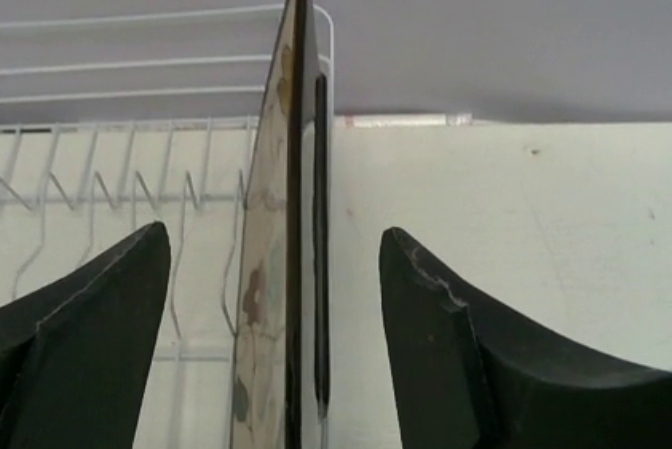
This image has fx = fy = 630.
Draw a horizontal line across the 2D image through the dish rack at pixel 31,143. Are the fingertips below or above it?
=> below
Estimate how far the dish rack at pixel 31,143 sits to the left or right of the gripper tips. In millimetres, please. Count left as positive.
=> 199
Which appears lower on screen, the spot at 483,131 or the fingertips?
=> the fingertips
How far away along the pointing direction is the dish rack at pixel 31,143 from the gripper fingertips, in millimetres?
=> 233
